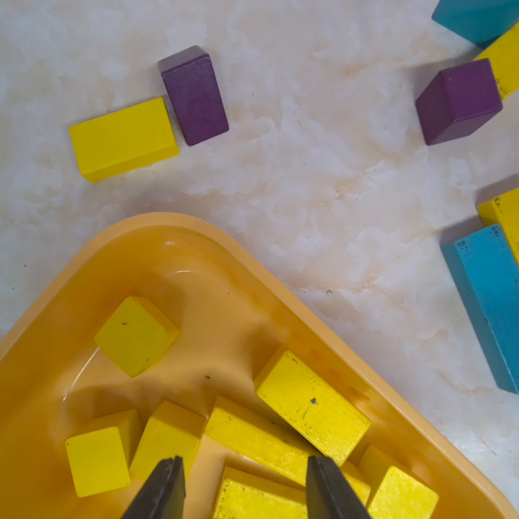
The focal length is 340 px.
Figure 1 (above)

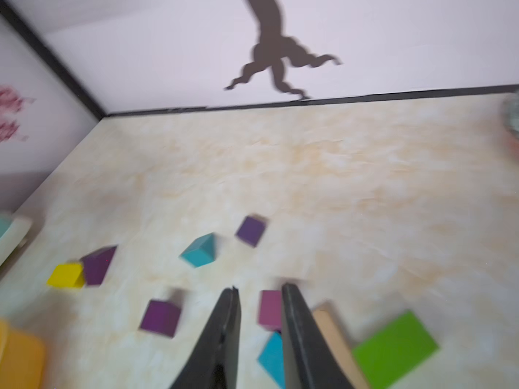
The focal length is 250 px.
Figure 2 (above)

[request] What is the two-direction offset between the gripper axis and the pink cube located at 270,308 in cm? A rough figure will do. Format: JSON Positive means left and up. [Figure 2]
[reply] {"left_cm": -1, "up_cm": -14}
